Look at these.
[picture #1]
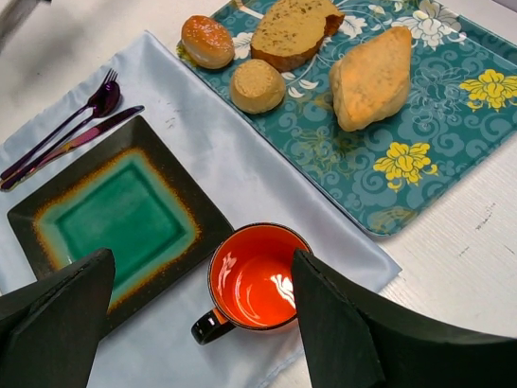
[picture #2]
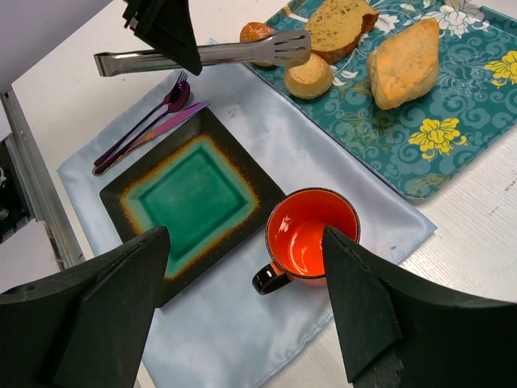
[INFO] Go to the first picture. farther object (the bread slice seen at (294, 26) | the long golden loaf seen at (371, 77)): The bread slice
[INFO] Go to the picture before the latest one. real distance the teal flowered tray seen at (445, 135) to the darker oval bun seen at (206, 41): 29.6 cm
